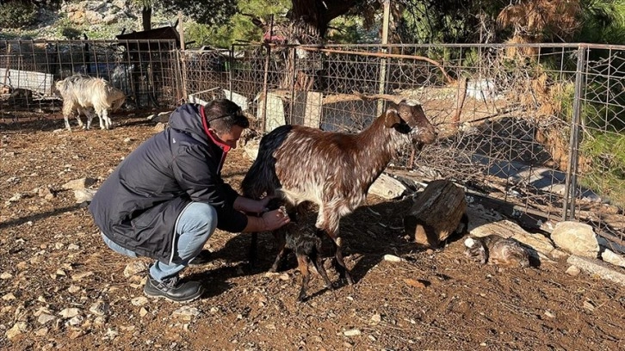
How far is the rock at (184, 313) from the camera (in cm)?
331.2
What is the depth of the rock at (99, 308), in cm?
335.2
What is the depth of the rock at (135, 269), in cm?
387.1
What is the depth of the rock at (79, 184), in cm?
580.1
